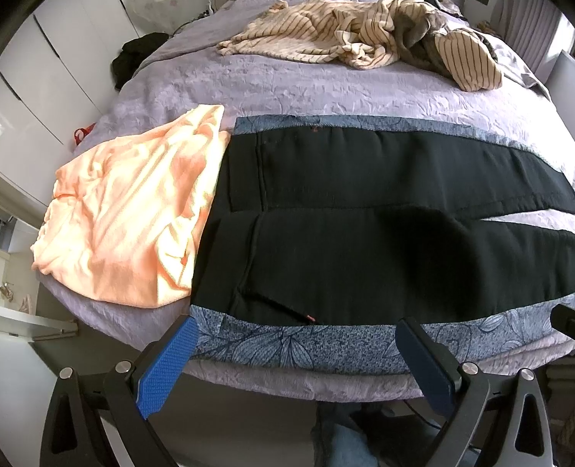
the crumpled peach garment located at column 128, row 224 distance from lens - 12.1 in
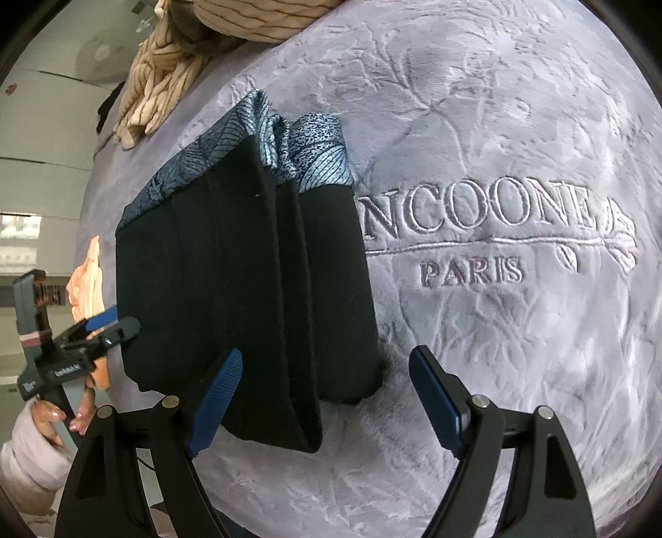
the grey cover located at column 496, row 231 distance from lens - 4.2 in
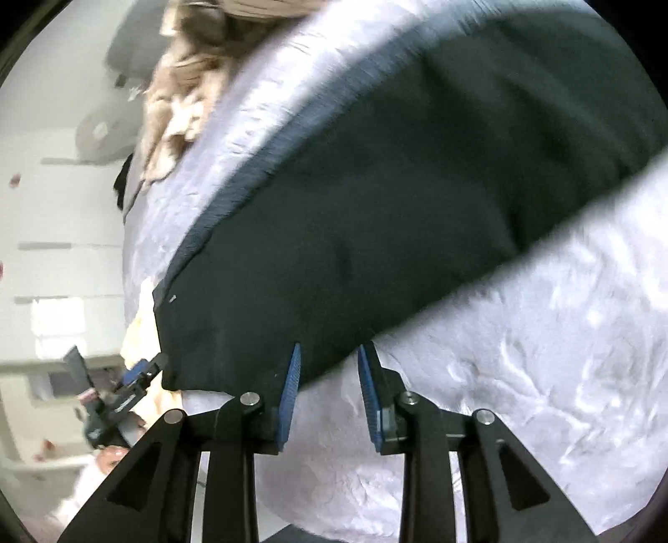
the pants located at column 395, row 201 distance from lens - 5.3 in
